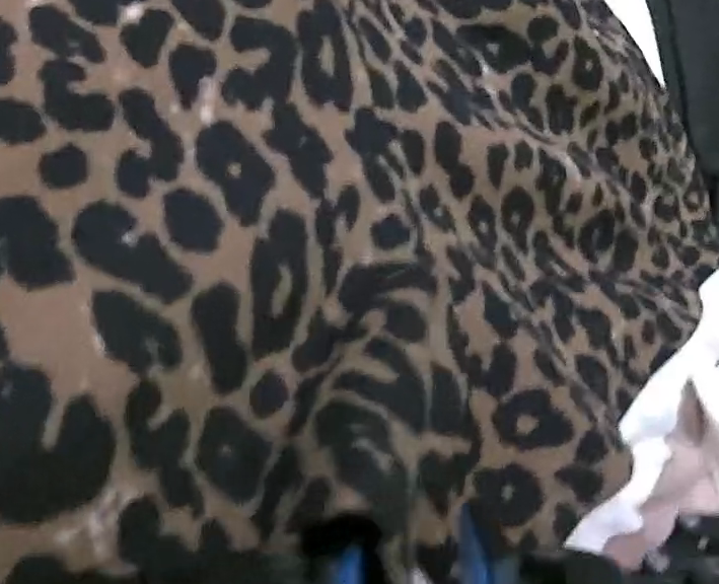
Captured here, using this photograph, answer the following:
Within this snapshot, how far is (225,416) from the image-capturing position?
0.145m

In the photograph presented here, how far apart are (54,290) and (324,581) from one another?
6.6 centimetres

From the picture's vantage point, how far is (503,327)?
0.741 ft

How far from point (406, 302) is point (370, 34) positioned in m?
0.087

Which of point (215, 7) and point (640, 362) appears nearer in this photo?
point (215, 7)

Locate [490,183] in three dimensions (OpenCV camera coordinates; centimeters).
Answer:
(4.5, -3.8, 25.4)

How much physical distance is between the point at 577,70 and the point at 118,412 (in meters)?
0.250

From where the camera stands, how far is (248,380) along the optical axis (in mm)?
152

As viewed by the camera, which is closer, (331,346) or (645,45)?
(331,346)

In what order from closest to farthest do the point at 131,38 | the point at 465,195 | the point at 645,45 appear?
1. the point at 131,38
2. the point at 465,195
3. the point at 645,45

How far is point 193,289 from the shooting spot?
14.5 centimetres

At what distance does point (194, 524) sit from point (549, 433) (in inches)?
5.12

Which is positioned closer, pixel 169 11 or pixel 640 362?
pixel 169 11

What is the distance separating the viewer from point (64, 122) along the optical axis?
0.441 ft

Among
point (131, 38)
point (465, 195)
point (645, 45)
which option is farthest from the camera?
point (645, 45)

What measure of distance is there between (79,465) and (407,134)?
14.4 centimetres

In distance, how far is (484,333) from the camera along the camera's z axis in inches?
8.72

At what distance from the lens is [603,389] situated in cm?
27.7

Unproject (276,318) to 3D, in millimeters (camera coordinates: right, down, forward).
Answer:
(-18, 6, 162)

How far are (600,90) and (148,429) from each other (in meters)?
0.263

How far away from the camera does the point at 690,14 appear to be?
1.597 feet

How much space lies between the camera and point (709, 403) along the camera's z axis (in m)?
0.371

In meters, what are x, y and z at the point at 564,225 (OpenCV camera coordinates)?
(0.083, -0.027, 0.296)
